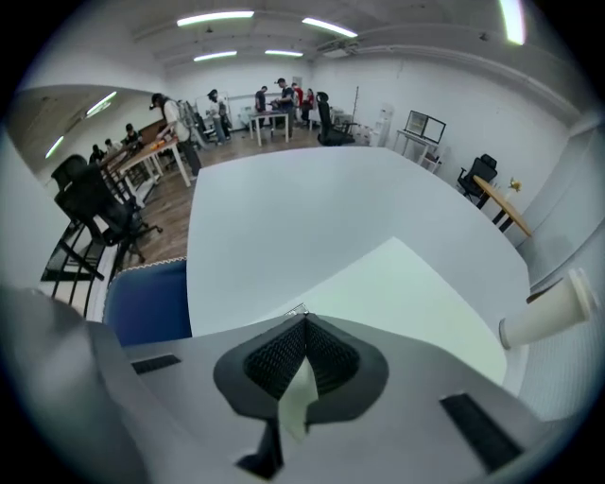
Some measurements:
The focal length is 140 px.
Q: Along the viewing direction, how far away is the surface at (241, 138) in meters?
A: approximately 3.67 meters
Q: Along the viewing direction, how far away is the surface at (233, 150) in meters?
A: approximately 2.93 meters
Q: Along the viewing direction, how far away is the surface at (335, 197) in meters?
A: approximately 0.33 meters
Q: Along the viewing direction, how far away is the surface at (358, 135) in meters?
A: approximately 3.75 meters
